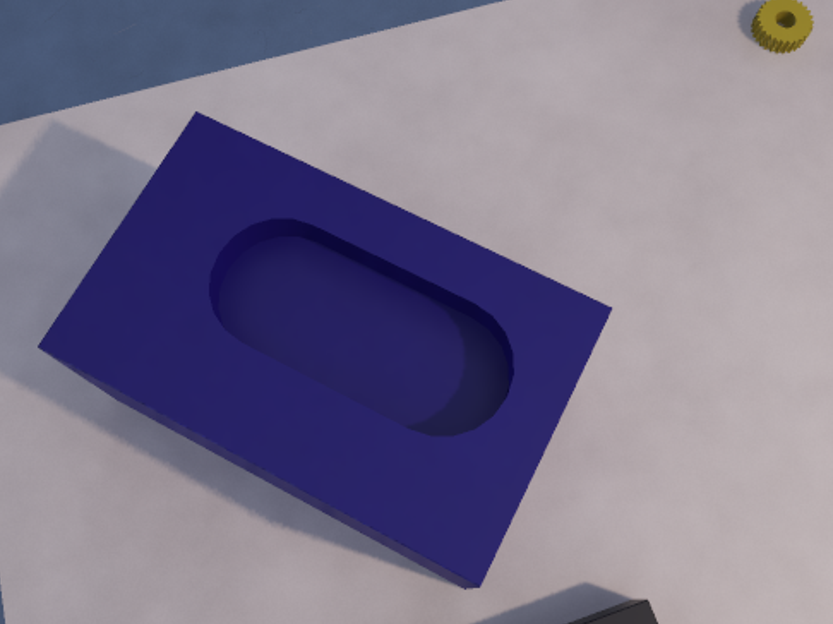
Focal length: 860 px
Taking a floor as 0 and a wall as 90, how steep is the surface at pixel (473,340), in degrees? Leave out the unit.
0
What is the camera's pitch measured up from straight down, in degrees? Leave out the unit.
18
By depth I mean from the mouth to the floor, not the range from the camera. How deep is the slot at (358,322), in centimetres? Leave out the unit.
1.5
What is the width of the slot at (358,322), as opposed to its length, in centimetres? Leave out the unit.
4.6
